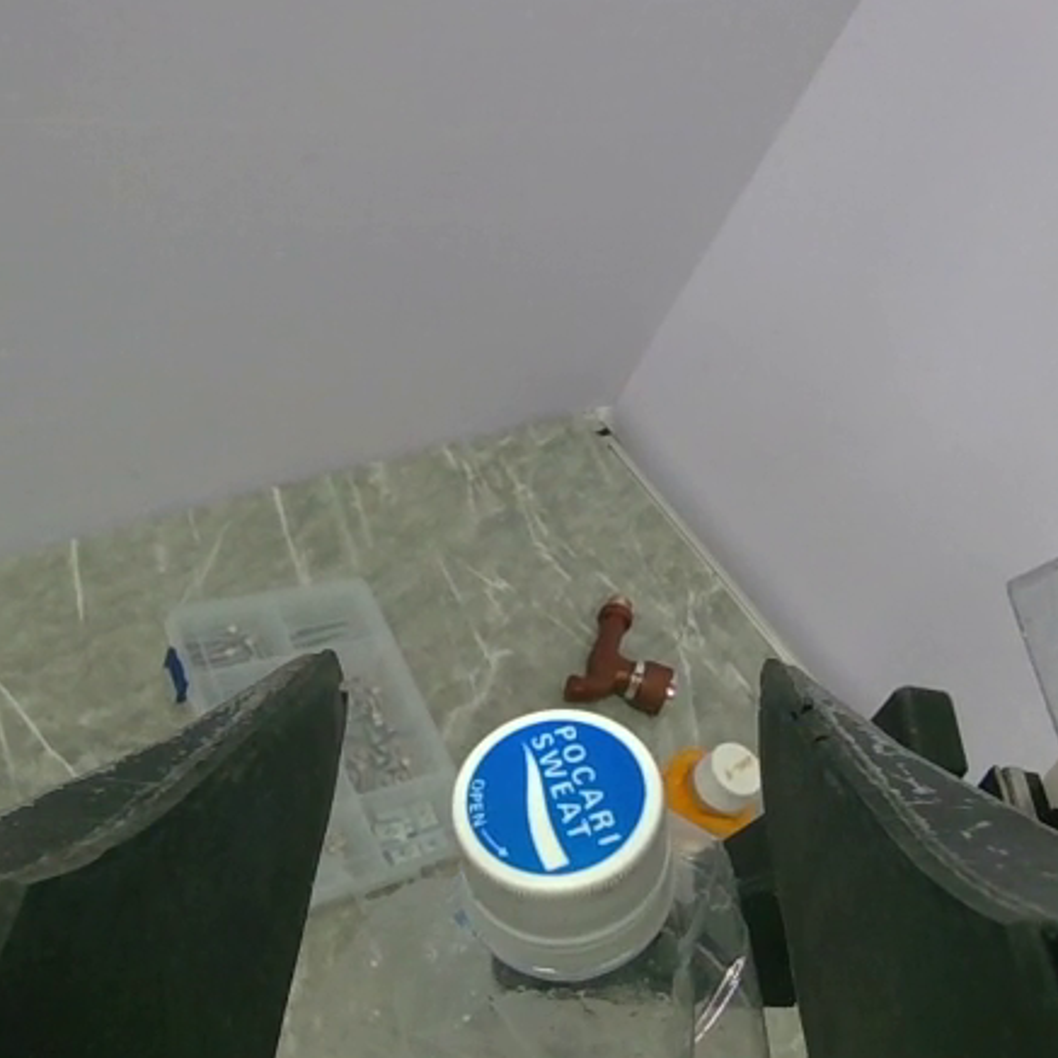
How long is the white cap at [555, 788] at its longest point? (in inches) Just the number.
1.5
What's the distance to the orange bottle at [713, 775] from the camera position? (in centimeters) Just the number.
51.3
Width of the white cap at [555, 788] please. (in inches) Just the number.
1.1
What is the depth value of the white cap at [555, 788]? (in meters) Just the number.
0.142
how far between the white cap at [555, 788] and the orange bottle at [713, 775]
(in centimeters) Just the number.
38.4
